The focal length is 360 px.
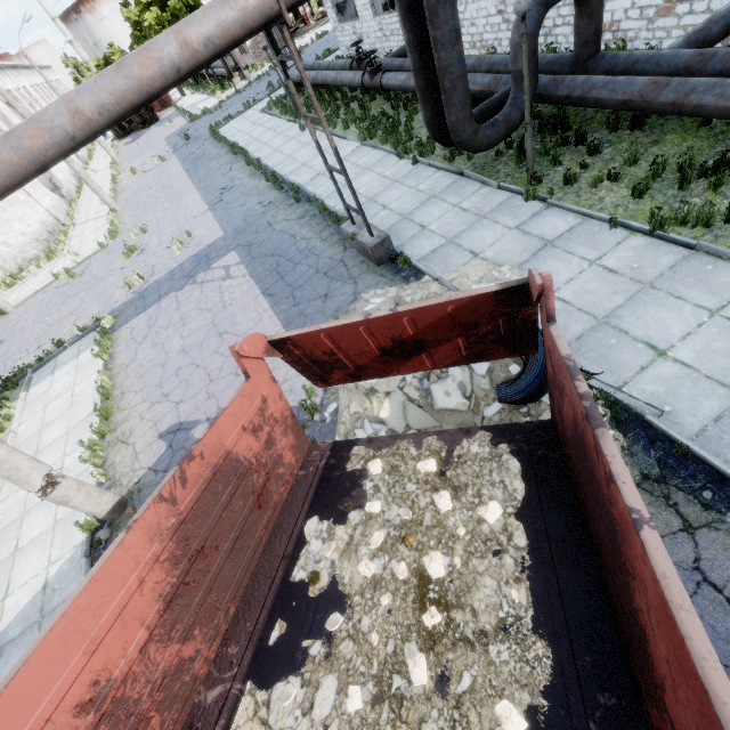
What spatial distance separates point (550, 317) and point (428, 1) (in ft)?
24.1

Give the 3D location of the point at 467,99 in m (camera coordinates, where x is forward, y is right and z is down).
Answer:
(7.86, 2.20, -5.71)

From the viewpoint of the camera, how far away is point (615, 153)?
830 cm

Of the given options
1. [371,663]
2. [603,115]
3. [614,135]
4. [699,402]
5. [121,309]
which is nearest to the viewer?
[371,663]

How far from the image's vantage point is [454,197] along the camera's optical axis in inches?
382

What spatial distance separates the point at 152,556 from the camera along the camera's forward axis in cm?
264

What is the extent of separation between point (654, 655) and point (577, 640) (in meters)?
0.94

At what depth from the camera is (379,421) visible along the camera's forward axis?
5.71 metres

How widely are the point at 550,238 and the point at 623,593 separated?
7.06 m

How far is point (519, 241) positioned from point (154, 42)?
7093 mm

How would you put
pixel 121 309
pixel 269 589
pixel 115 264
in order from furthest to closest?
1. pixel 115 264
2. pixel 121 309
3. pixel 269 589

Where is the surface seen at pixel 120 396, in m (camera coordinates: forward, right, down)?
(10.14, -6.80, 0.87)

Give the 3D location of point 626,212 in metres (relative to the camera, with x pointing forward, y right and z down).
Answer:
(7.13, 5.12, -2.98)

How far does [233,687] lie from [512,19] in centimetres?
1936

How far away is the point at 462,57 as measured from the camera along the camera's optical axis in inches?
289

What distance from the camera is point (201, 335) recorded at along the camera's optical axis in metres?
10.4

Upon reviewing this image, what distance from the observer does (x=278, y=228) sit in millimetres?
12695

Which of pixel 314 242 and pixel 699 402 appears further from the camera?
pixel 314 242

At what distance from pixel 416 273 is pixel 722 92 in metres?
6.00

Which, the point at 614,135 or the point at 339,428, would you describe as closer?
the point at 339,428

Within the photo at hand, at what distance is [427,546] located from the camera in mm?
3137

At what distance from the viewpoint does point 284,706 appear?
2.51 meters

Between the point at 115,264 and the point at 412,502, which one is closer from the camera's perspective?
the point at 412,502
